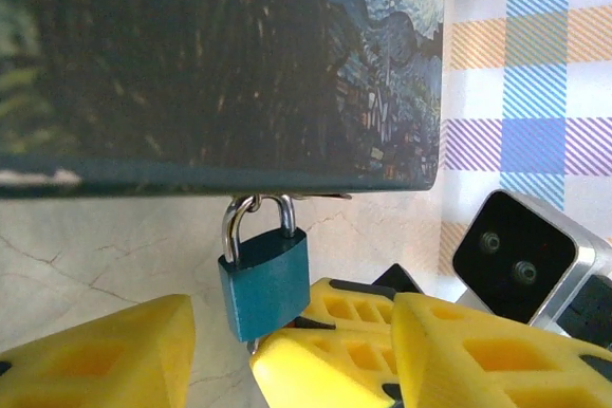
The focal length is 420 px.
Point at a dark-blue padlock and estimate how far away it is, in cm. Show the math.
Position in the image: (265, 269)
Edge pixels: (220, 271), (308, 264)
Apparent size = √((308 − 220)² + (271 − 264)²) = 88 px
Actual size ≈ 2.4 cm
Depth = focal length × actual size / apparent size = 420 × 2.4 / 88 = 11.5 cm
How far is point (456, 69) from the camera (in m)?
0.726
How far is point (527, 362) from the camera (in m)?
0.067
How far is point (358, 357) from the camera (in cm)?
13.0
